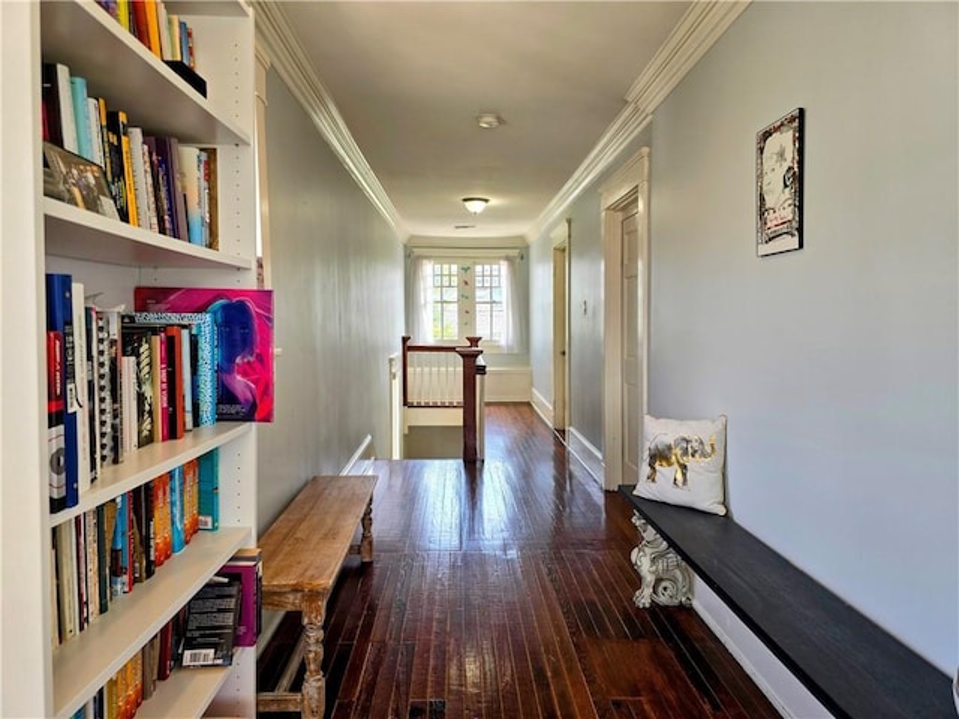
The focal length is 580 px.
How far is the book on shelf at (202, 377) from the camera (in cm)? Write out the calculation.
Edge pixels: (142, 312), (211, 425)
Real size ≈ 30.5 cm
Apparent size = sqrt((211 - 142)^2 + (425 - 312)^2) = 132 px
Depth = focal length * real size / apparent size = 580 * 30.5 / 132 = 134.0 cm
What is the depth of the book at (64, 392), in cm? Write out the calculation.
Edge pixels: (60, 273), (64, 508)
Real size ≈ 33.9 cm
Apparent size = sqrt((64 - 60)^2 + (508 - 273)^2) = 235 px
Depth = focal length * real size / apparent size = 580 * 33.9 / 235 = 83.7 cm
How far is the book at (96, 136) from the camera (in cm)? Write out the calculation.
Edge pixels: (95, 98), (95, 163)
Real size ≈ 11.1 cm
Apparent size = 163 - 98 = 65 px
Depth = focal length * real size / apparent size = 580 * 11.1 / 65 = 99.0 cm
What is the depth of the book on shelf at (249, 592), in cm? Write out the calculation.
Edge pixels: (238, 550), (242, 648)
Real size ≈ 24.0 cm
Apparent size = sqrt((242 - 238)^2 + (648 - 550)^2) = 98 px
Depth = focal length * real size / apparent size = 580 * 24.0 / 98 = 142.0 cm
